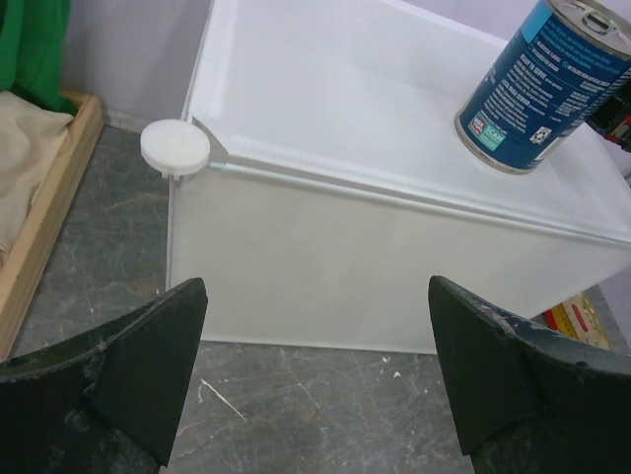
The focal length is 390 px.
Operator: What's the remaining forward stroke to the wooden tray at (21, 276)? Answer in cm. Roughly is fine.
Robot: Around 14 centimetres forward.
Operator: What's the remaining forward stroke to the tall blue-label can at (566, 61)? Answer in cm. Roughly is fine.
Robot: Around 16 centimetres forward.
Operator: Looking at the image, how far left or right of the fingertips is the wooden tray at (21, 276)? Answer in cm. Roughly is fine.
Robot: From here, 31 centimetres to the left.
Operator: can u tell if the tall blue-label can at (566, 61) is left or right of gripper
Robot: From what I can see, right.
